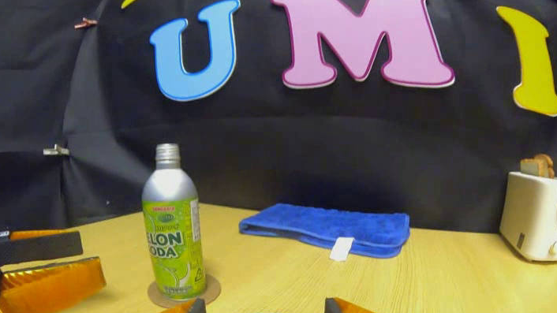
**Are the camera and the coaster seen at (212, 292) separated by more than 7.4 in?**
Yes.

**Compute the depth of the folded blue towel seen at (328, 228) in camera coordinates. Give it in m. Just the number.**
0.50

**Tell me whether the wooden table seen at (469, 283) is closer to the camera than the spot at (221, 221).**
Yes.

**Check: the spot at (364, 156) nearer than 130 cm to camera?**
Yes.

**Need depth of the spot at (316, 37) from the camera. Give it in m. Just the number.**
0.53

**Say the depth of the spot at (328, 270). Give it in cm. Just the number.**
34

